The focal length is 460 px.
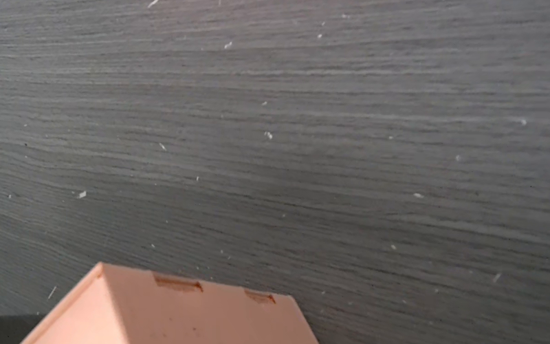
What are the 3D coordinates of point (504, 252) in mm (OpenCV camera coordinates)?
(73, 26, 164)

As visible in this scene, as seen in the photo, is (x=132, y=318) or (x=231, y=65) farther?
(x=231, y=65)

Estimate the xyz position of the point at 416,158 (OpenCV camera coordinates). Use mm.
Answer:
(50, -3, 185)

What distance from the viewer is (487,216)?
17.0cm

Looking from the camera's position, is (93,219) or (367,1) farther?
(93,219)

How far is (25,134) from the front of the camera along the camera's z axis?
0.978ft

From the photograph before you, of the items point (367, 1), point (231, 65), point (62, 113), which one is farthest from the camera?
point (62, 113)

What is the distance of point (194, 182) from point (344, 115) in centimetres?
7.6

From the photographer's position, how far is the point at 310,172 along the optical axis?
202 mm

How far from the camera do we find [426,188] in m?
0.181

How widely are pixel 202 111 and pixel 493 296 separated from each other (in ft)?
0.483

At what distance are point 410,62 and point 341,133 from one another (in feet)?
0.114

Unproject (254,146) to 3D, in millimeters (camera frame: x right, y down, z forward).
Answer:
(-12, -9, 217)

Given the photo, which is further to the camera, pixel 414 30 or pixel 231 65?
pixel 231 65

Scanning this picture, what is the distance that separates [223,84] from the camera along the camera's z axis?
9.25 inches

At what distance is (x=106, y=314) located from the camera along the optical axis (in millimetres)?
96

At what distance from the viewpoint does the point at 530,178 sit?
16.9 cm

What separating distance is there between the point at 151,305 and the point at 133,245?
13.4 cm

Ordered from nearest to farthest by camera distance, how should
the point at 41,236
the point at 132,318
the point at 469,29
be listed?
the point at 132,318
the point at 469,29
the point at 41,236

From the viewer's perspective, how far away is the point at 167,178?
0.768 ft

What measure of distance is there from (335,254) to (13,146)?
0.239 m

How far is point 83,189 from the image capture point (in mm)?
259

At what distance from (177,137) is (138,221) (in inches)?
1.80
